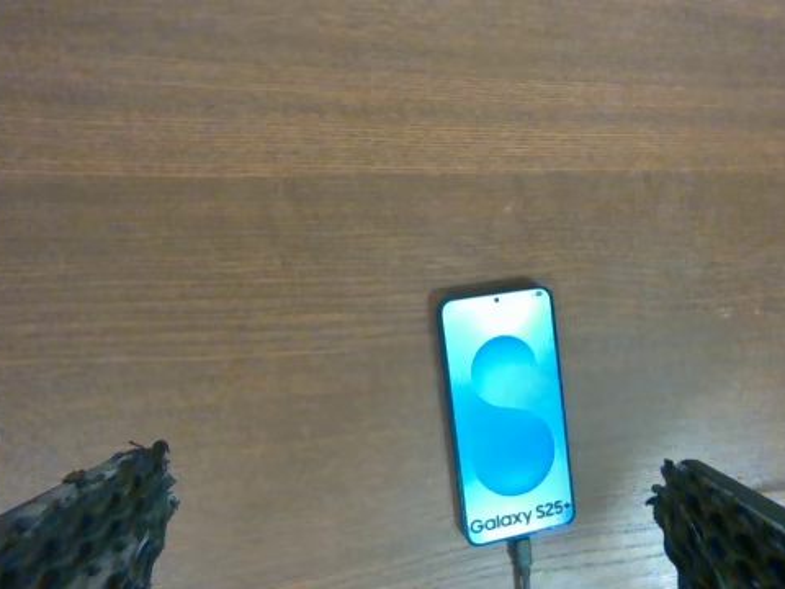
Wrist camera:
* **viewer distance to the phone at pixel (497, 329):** 32.9 centimetres
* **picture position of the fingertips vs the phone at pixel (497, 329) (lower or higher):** Lower
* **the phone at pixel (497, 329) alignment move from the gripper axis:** Right: 4.6 centimetres; down: 9.2 centimetres
